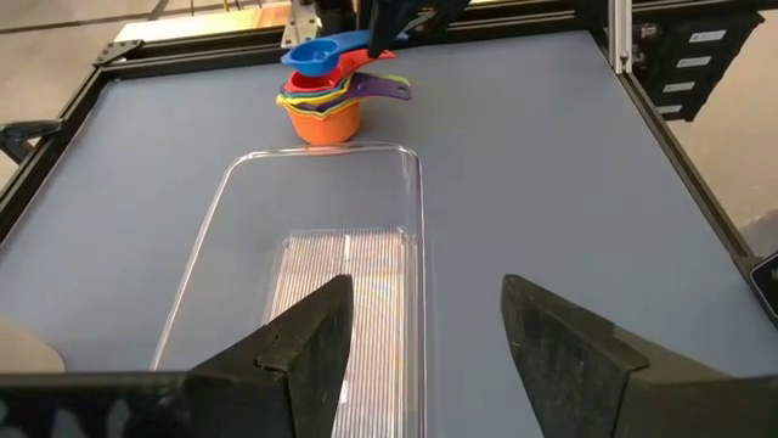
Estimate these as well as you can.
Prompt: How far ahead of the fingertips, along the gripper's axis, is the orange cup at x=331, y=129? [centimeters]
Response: 34.2

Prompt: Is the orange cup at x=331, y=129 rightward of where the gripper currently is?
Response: No.

